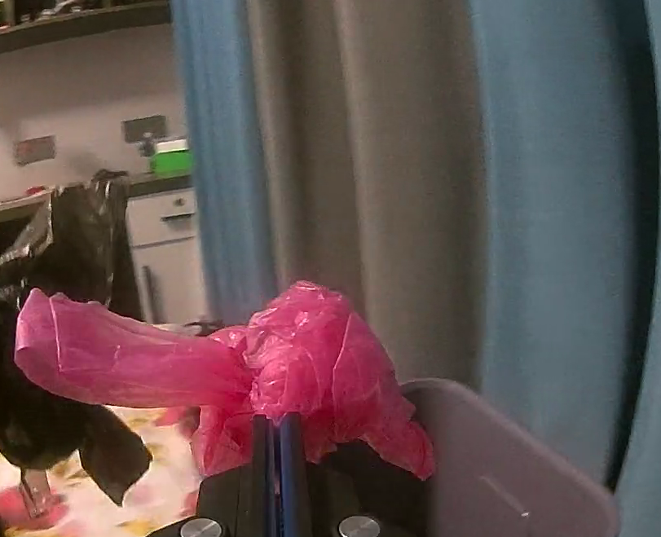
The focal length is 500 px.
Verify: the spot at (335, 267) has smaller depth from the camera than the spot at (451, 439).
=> no
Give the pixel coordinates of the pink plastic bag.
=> (302, 347)
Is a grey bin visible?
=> yes
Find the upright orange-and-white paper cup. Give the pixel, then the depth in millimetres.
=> I can't tell, because I don't see any upright orange-and-white paper cup.
